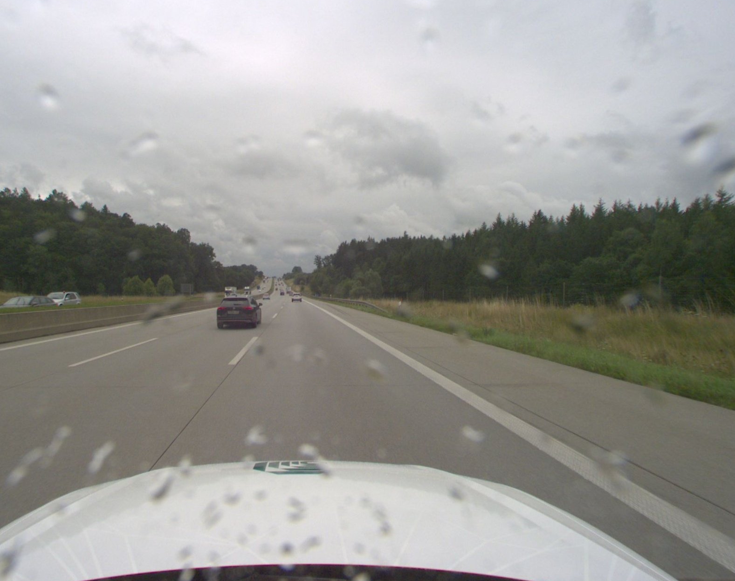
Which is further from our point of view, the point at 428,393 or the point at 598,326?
the point at 598,326

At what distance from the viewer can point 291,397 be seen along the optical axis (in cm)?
642

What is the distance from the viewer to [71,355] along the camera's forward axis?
33.9 ft

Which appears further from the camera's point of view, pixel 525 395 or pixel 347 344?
pixel 347 344

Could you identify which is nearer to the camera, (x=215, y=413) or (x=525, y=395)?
(x=215, y=413)

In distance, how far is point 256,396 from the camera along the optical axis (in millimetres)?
6470

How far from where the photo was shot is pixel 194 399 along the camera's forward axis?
20.0 ft

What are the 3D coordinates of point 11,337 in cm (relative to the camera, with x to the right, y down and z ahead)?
(-1218, 159, 1352)

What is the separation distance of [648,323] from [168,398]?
48.5 feet

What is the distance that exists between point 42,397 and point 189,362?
368 centimetres

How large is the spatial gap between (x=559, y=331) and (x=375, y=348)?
8.09 metres

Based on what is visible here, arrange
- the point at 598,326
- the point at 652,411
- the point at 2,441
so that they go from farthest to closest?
the point at 598,326 > the point at 652,411 > the point at 2,441

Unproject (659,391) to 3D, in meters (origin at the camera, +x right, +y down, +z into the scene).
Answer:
(4.13, 1.46, 7.54)

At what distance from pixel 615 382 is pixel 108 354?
1088 cm

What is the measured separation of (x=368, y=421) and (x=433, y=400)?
1471 millimetres

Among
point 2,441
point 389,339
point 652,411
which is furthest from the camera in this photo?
point 389,339

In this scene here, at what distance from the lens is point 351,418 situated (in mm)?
5543

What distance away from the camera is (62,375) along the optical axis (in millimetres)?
7825

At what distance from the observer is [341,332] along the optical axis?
17.1 metres

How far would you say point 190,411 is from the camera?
5533 mm

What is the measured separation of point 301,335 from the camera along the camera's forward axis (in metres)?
15.8

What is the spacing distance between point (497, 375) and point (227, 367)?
5104mm

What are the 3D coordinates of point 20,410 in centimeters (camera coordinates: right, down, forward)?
(-459, 157, 524)
